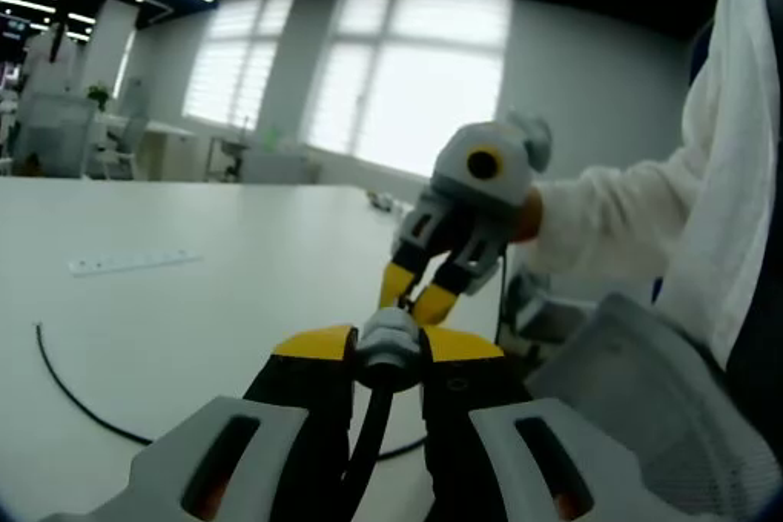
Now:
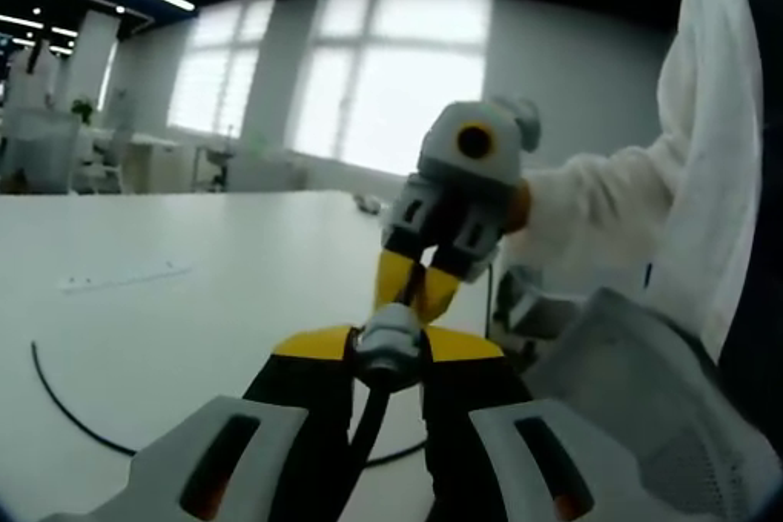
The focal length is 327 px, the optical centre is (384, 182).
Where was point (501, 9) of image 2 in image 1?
[521, 12]
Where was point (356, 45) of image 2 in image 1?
[375, 42]
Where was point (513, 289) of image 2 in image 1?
[521, 292]
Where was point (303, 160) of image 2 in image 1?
[317, 154]
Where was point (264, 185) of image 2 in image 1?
[278, 177]
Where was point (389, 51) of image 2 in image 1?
[407, 49]
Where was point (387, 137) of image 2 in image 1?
[403, 136]
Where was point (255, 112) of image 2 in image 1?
[271, 105]
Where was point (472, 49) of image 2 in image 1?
[490, 51]
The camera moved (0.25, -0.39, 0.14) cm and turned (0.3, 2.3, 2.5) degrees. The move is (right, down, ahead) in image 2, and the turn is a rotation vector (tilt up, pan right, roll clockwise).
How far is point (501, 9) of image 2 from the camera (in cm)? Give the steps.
Same point in image 1: (521, 12)
Lens distortion: too large to triangulate
Depth by eye ~ 225.8 cm
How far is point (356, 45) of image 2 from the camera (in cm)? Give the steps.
Same point in image 1: (375, 42)
Lens distortion: too large to triangulate
Depth by eye ~ 274.2 cm
